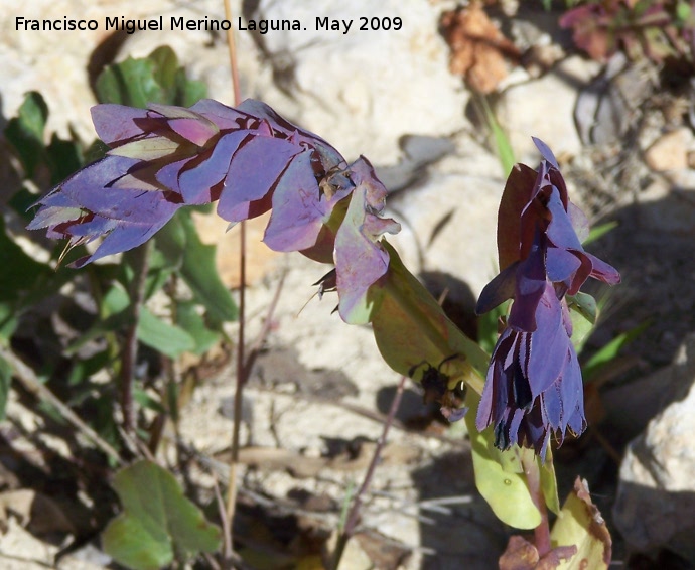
Input: How wide is the dark purple flower tube at [537, 311] from the gripper's point of view in centimetres? Number only.
Output: 2.8
Input: How wide is the green leaf at [422, 328] from the gripper's point of view in centimetres? Number only.
Output: 1.6
Input: Not the pixel distance, the real one: how far is the dark purple flower tube at [537, 311] from the green leaf at [422, 328] in centimetres? Number only.
Output: 4.0
Input: wondering how long the dark purple flower tube at [537, 311] is
(in centimetres) Number only.
Output: 5.8
